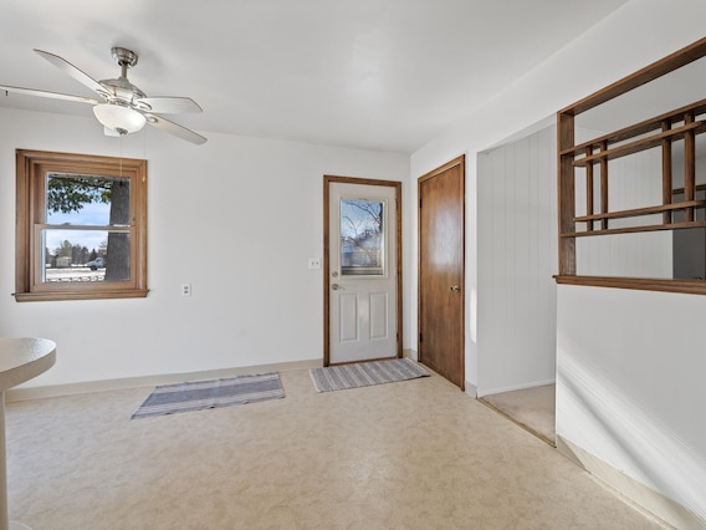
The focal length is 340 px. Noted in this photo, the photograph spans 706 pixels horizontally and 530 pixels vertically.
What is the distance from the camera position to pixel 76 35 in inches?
80.4

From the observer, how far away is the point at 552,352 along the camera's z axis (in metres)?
3.21

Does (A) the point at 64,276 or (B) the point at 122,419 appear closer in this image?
(B) the point at 122,419

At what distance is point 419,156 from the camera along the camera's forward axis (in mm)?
3967

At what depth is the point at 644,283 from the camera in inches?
63.1

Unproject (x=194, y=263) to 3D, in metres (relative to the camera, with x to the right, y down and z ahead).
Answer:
(-1.58, -0.02, 3.50)

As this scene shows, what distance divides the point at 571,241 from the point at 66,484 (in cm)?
323

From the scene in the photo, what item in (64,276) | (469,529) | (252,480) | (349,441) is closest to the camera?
(469,529)

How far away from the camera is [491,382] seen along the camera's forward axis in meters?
2.96

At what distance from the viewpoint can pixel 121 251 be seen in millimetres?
3374

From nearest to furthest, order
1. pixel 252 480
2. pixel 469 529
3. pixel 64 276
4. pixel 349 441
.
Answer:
pixel 469 529 < pixel 252 480 < pixel 349 441 < pixel 64 276

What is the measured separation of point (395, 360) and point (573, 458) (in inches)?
87.9

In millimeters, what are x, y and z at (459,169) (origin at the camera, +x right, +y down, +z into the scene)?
(998, -887, 3133)

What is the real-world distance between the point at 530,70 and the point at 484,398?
2.57 m

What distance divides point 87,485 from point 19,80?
9.17 ft

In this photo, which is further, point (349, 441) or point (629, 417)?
point (349, 441)

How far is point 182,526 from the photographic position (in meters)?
1.60

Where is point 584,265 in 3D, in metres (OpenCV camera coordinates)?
(2.12, 0.00, 3.01)

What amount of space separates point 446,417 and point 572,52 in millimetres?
2602

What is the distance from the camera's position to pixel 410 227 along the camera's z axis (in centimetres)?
414

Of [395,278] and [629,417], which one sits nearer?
[629,417]

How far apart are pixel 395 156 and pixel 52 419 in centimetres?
402

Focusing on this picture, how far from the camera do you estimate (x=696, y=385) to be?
1.40m
